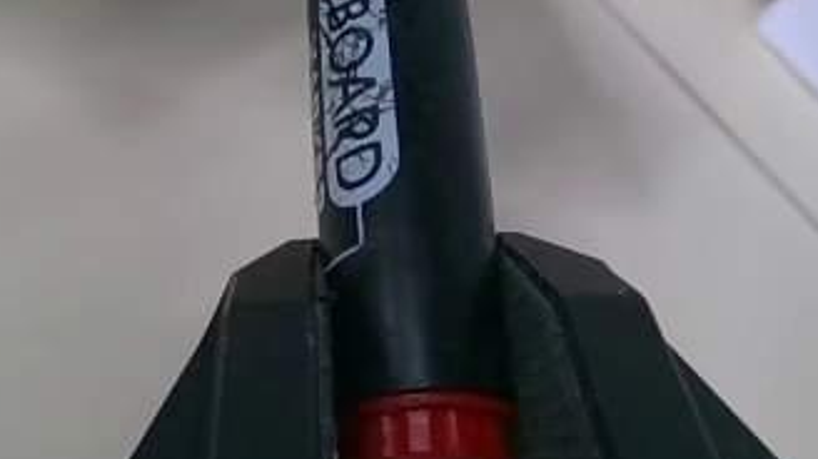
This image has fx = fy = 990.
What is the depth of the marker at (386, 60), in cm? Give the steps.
Actual size ≈ 1.6 cm
Opposite edges: (313, 66), (472, 53)
Size in pixels = √((472 - 313)² + (66 - 53)²) = 160 px
Depth = focal length × actual size / size in pixels = 990 × 1.6 / 160 = 9.9 cm
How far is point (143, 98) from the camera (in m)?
0.203
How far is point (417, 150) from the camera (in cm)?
9.4
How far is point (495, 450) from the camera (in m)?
0.082
